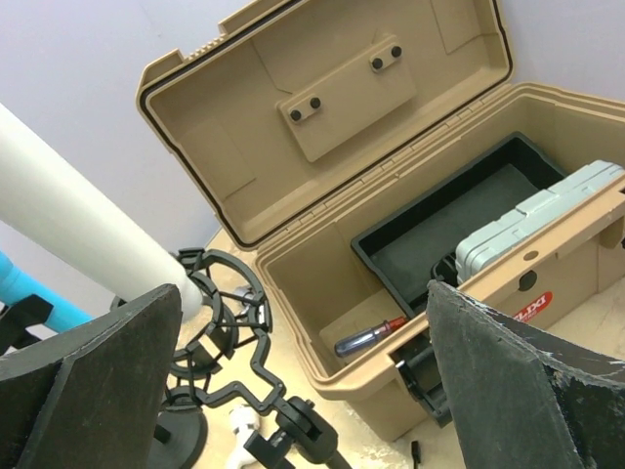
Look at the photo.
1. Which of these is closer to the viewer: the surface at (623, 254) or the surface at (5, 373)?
surface at (5, 373)
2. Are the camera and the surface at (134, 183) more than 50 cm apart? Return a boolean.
True
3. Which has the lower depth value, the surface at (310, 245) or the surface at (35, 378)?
surface at (35, 378)
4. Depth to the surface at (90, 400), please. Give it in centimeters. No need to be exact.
8
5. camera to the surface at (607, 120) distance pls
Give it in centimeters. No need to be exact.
47
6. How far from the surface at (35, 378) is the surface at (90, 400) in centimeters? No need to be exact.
2
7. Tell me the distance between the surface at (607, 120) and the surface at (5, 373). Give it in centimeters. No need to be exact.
57
